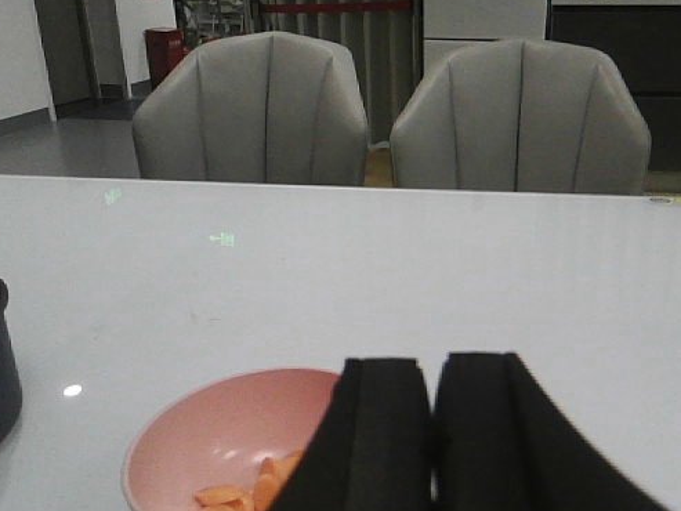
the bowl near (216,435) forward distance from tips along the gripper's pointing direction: 0.222 m
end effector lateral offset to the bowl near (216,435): Left by 0.118 m
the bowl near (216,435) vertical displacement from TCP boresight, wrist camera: Down by 0.180 m
